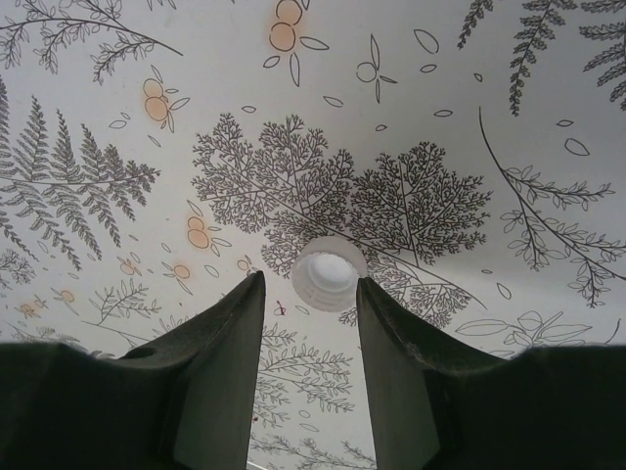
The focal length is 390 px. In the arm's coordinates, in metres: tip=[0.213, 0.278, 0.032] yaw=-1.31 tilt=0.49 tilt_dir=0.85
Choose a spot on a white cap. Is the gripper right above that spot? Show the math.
White cap: pixel (330, 273)
Spot straight below the gripper: (320, 265)
Error right in the image ≈ 0.004 m
Error up in the image ≈ -0.004 m
Image right, in the arm's axes = (cos(yaw), sin(yaw)) = (cos(-1.31), sin(-1.31)) = (0.258, -0.966)
Image up, in the arm's axes = (-sin(yaw), cos(yaw)) = (0.966, 0.258)
Move = error right · image right + error up · image up = 0.004 · (0.258, -0.966) + (-0.004) · (0.966, 0.258) = (-0.003, -0.005) m
Goal = tip + move = (0.213, 0.278) + (-0.003, -0.005) = (0.210, 0.273) m
Distance to move = √((-0.003)² + (-0.005)²) = 0.006 m
Lined up (within 0.02 m)? 0.006 < 0.02, so yes
